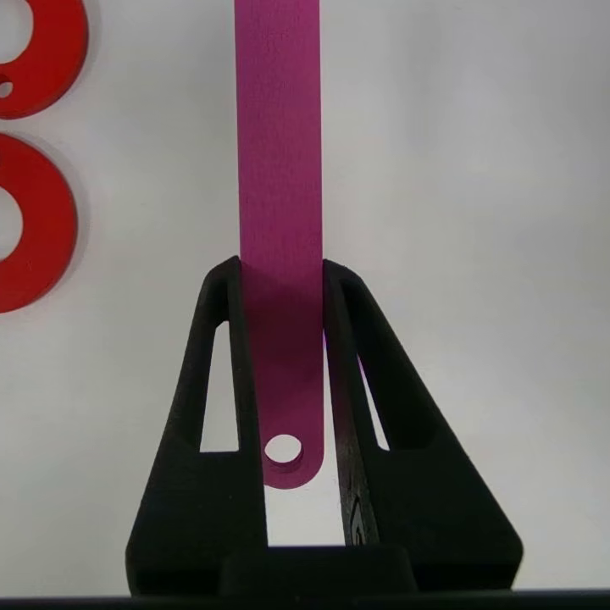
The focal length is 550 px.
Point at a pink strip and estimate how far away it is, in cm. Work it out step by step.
Location: (266, 117)
Endpoints: (241, 244), (321, 243)
Apparent span = sqrt((321 - 241)**2 + (244 - 243)**2) = 80 px
Physical span ~ 1.7 cm
Depth = focal length * physical span / apparent span = 550 * 1.7 / 80 = 11.7 cm
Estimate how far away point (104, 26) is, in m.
0.222
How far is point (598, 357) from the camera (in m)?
0.236
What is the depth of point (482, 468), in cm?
23.4
